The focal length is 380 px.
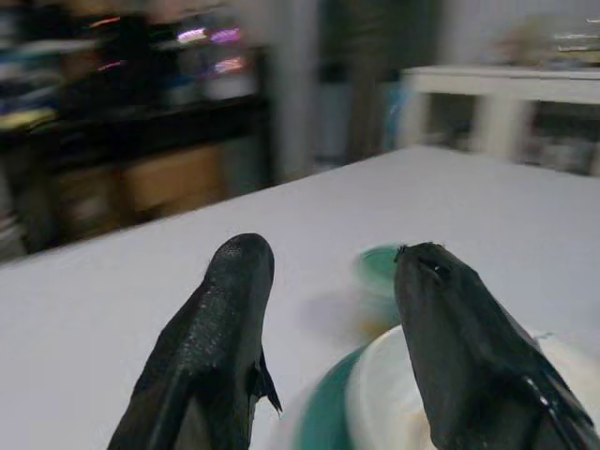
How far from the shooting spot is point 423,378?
0.278 ft

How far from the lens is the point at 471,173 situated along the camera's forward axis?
84.4 centimetres

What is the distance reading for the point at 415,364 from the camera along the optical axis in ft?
0.30

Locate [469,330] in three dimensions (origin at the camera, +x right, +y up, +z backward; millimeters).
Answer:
(29, -18, -66)

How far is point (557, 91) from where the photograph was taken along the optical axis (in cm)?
94.0

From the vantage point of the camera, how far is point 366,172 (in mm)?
845

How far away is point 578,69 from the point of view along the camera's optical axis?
36.50 inches

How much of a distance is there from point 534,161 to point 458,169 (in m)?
0.34

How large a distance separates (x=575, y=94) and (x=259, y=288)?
3.694 feet

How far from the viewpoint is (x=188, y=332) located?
2.43 inches

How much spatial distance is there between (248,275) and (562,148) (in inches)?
45.51

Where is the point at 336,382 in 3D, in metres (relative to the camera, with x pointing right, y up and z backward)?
(0.024, -0.107, -0.266)

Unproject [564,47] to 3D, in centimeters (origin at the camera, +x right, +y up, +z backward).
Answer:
(66.6, 45.5, -96.1)

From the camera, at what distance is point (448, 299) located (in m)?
0.07

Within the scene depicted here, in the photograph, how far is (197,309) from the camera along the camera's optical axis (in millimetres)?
66

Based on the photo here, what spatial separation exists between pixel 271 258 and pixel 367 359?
0.18m
